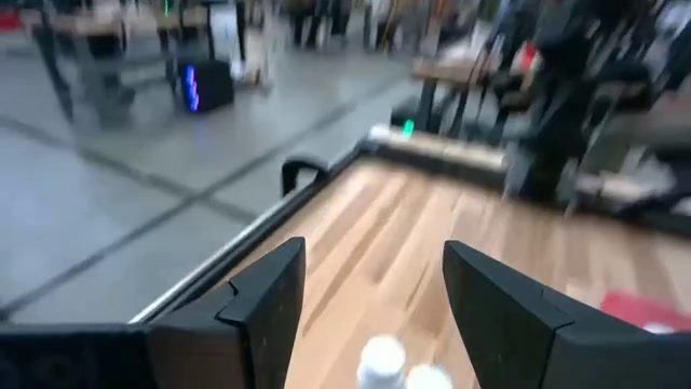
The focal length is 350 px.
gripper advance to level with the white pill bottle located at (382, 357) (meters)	0.135
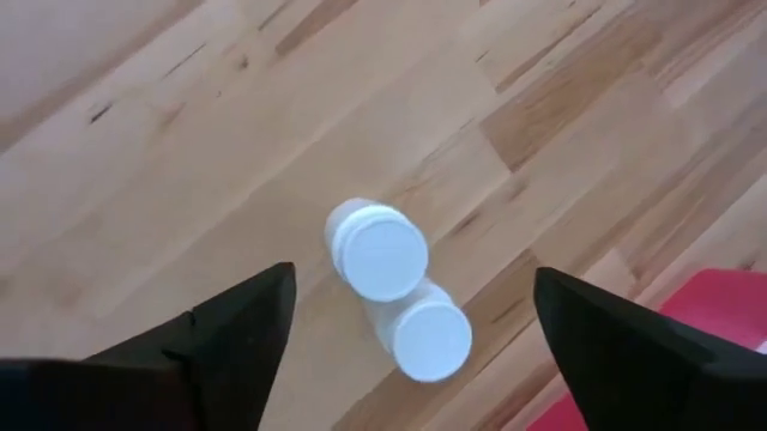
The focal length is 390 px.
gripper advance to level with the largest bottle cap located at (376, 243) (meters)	0.044
